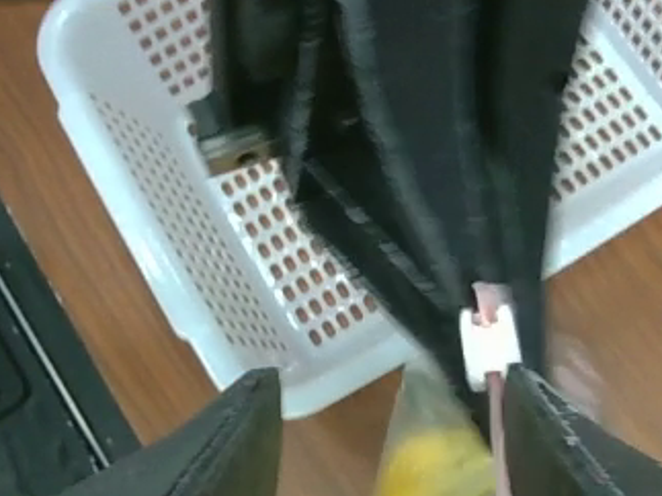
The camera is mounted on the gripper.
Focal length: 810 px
Operator: Relative to where the hand is now, is the slider at 486,341 left or right? Answer in a sentence.
Robot: The side of the gripper that the slider at 486,341 is on is the right.
Operator: How far away along the pointing direction is the slider at 486,341 from the gripper fingertips? Answer in a sentence.
Robot: The forward offset of the slider at 486,341 from the gripper's fingertips along the tool axis is 18 millimeters.
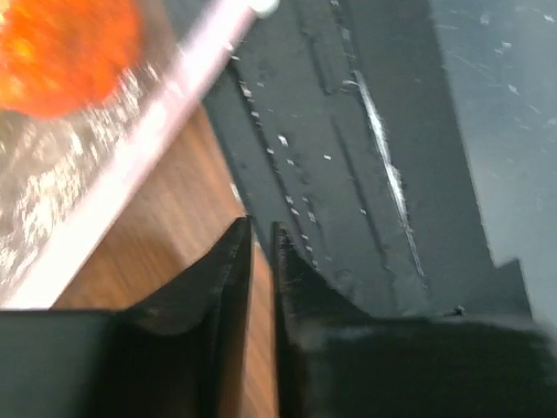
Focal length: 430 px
Operator: Relative to where the hand is now, is the orange-red round fruit at 57,10 left or right? Answer in a sentence.
Robot: The side of the gripper that the orange-red round fruit at 57,10 is on is the left.
Operator: How far away along the pointing direction is the orange-red round fruit at 57,10 from the gripper fingertips? Answer in a sentence.
Robot: The forward offset of the orange-red round fruit at 57,10 from the gripper's fingertips along the tool axis is 92 millimeters.
